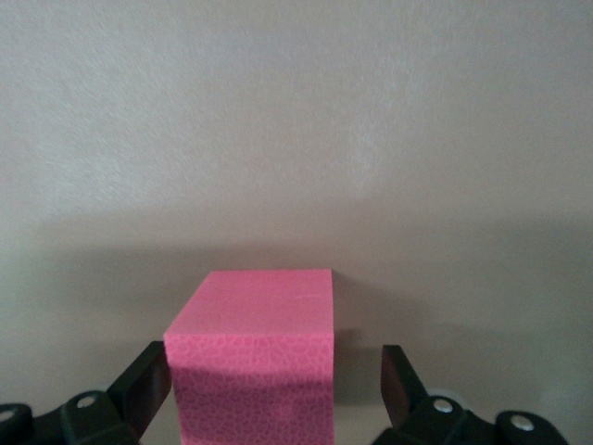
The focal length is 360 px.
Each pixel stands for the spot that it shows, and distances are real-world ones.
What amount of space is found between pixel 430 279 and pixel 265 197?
3.66 inches

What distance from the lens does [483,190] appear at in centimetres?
17.1

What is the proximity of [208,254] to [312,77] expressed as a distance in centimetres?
10.1

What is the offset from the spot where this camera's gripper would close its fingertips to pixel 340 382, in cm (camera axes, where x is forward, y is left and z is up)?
(3.4, -3.3, -2.4)

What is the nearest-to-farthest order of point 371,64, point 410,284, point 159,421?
point 371,64 < point 410,284 < point 159,421

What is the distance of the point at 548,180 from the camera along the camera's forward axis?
168mm

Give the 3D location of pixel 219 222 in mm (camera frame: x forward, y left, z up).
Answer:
(183, 41, 2)

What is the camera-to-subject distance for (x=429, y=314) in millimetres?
186

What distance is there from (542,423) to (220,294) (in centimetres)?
12.0

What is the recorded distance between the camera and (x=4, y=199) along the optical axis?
0.610 feet

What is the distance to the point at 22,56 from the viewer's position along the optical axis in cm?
16.8

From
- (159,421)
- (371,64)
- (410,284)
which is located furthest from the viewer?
(159,421)

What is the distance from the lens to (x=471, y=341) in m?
0.188

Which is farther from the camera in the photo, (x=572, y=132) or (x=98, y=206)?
(x=98, y=206)

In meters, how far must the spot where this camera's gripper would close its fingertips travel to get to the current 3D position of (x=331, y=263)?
0.054

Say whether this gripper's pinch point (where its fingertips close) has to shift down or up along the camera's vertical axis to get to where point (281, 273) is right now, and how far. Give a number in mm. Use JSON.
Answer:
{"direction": "up", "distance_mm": 39}

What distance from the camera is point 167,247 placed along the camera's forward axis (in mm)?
186

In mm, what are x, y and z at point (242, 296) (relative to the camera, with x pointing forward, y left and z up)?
(155, 25, -30)

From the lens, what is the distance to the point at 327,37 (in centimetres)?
15.9

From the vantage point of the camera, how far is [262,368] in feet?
0.415

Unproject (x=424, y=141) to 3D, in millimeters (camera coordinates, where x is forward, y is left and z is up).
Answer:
(168, -59, 40)

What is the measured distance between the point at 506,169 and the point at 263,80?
0.121 m

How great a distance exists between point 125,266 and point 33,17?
12.5 cm

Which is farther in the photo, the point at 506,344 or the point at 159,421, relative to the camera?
the point at 159,421

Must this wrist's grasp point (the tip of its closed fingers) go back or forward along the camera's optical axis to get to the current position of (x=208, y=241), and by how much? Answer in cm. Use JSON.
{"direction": "forward", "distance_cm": 2.1}

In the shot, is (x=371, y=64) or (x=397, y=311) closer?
(x=371, y=64)

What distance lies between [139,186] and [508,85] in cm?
18.2
